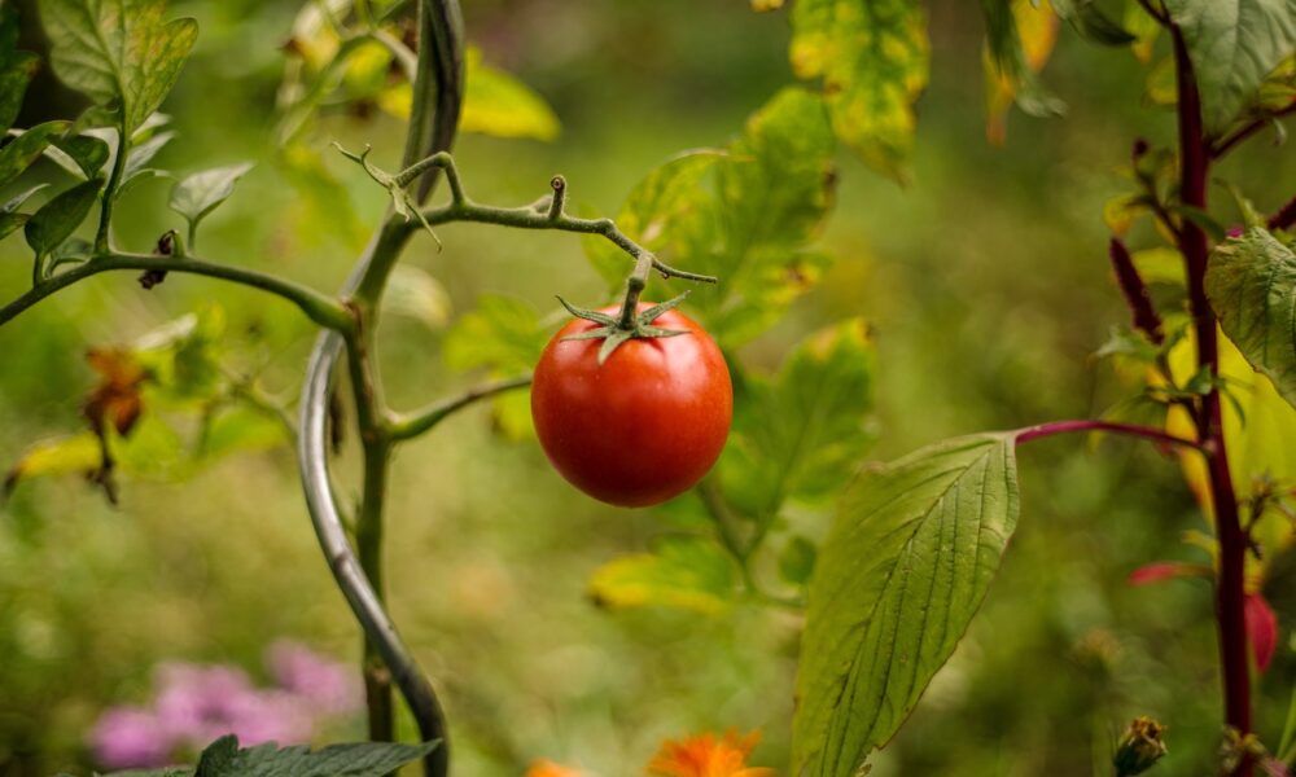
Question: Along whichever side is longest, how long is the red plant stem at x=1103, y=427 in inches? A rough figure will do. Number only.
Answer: 2

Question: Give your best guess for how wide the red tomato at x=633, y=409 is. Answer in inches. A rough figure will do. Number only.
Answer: 2

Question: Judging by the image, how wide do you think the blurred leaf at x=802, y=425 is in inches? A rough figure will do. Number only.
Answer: 2

